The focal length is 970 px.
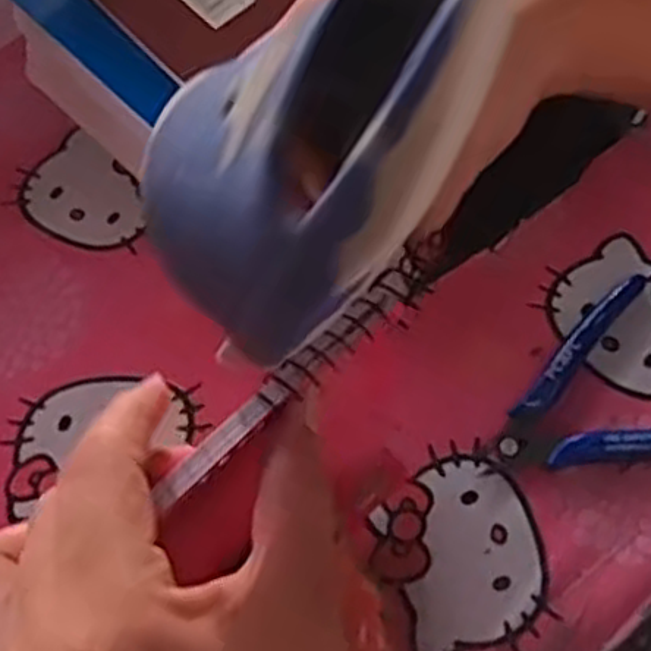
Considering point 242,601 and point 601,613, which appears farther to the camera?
point 601,613

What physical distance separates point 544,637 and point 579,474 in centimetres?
7.1

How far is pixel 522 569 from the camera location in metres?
0.44

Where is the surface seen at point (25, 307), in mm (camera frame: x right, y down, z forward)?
(-156, -11, 515)

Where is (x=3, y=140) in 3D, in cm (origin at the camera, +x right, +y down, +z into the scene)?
(-18.7, -10.8, 56.0)

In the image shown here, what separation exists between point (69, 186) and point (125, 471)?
1.128 feet

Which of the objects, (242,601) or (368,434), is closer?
(242,601)

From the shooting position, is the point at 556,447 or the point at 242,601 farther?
the point at 556,447

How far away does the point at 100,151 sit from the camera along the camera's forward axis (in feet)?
1.80

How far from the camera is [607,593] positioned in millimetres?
432

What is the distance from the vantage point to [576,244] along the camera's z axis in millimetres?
498

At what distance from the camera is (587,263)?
1.622ft

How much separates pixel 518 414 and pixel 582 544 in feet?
0.21

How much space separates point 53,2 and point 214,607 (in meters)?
0.40

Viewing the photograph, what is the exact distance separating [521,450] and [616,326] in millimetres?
80

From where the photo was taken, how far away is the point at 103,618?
0.680 ft

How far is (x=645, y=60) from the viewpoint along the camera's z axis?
1.000ft

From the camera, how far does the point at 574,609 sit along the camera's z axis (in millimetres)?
432

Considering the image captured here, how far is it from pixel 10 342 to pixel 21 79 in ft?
0.56

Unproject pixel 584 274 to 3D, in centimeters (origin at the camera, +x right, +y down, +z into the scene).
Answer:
(13.2, -2.6, 49.2)

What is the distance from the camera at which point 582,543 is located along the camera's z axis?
440 millimetres
